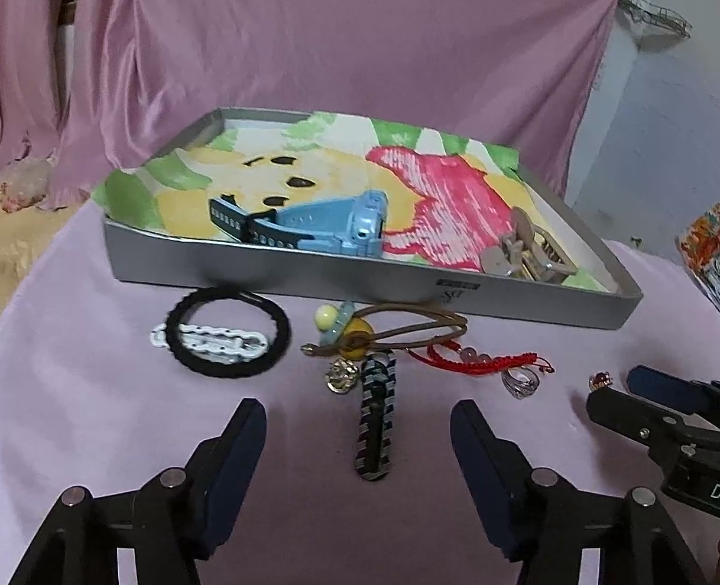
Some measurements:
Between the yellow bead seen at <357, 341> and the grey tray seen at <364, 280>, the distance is 0.033 meters.
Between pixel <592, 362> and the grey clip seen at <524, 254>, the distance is 0.083 meters.
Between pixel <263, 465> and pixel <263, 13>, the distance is 0.969 meters.
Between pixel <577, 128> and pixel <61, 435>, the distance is 1.488 meters.
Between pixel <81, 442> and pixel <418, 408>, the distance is 0.140 meters.
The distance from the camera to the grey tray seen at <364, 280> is 0.173 meters.
